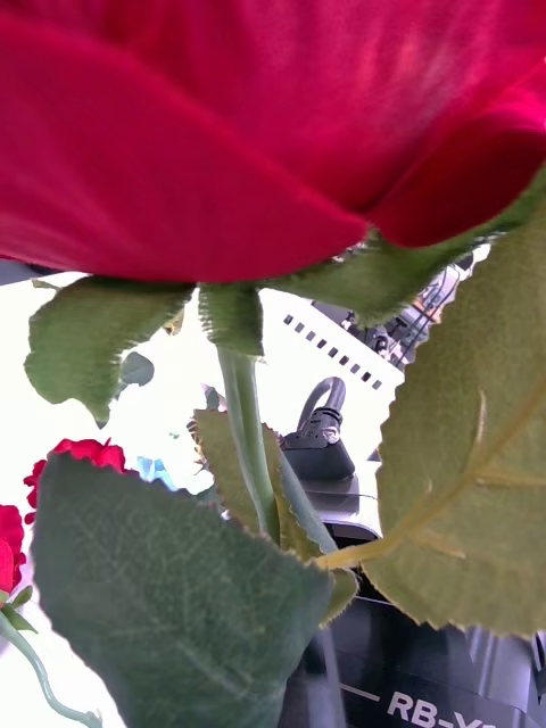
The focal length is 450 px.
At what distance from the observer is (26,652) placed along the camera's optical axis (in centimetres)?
26.6

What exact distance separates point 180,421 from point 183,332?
20.5 cm

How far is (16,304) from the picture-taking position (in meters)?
0.519

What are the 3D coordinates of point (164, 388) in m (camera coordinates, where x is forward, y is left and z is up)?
(0.561, 0.133, -0.030)

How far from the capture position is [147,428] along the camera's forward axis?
490 mm

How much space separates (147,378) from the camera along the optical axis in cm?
55.3

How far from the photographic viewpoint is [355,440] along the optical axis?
755 millimetres

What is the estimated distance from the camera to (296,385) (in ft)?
2.533

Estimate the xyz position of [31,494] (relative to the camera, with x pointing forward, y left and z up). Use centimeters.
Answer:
(35.4, 19.1, -10.4)

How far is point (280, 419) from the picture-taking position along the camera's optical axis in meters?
0.655

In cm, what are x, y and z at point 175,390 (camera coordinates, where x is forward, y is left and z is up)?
(57.1, 12.1, -3.4)

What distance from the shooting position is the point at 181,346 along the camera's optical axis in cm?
66.2

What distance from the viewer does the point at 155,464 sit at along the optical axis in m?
0.457

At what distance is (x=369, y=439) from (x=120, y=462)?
1.686 ft
